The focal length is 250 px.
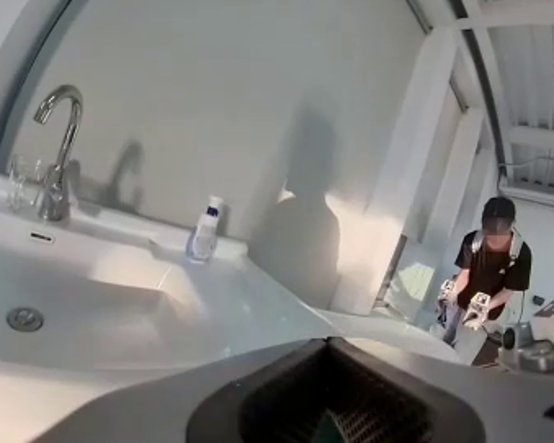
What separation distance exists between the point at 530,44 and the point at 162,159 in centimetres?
258.9

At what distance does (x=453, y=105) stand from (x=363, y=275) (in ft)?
5.904

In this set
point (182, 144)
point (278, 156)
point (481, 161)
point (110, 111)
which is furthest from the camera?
point (481, 161)

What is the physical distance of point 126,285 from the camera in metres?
0.488

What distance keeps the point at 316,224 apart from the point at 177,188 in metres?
0.628

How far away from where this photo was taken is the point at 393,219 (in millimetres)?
1282

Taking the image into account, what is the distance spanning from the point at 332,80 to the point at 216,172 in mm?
651

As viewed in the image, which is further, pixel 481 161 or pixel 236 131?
pixel 481 161

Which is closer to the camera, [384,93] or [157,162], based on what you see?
[157,162]

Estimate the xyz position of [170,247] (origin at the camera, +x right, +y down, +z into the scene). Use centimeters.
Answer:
(-26.8, 6.4, 61.5)

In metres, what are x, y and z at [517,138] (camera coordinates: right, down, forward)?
(2.705, -1.010, 1.938)

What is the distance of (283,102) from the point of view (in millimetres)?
889

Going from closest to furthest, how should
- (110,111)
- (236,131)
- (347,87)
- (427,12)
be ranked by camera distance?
(110,111) → (236,131) → (347,87) → (427,12)

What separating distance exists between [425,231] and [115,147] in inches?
85.86

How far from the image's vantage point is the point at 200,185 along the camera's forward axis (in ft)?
2.631

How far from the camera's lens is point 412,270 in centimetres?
192.9

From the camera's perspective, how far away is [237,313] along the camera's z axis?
0.438m

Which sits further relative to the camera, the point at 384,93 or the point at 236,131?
the point at 384,93

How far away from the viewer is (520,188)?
263.6 cm

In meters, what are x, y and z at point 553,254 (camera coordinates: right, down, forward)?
(4.037, 0.485, 2.251)

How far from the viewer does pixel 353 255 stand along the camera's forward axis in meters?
1.351

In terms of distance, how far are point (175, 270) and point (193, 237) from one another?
0.300 feet

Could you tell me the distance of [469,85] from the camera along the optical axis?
1582mm
